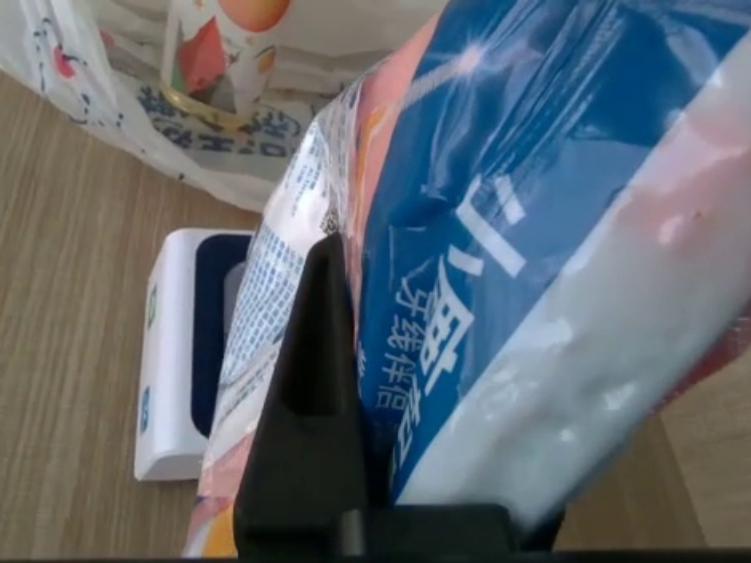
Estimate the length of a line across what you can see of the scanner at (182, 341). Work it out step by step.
Actual span ≈ 10.1 cm
Edge pixels: (151, 480), (207, 230)
Span in pixels = √((207 - 151)² + (480 - 230)²) = 256 px
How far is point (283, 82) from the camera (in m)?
0.360
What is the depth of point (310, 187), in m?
0.132
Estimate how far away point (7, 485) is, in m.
0.202
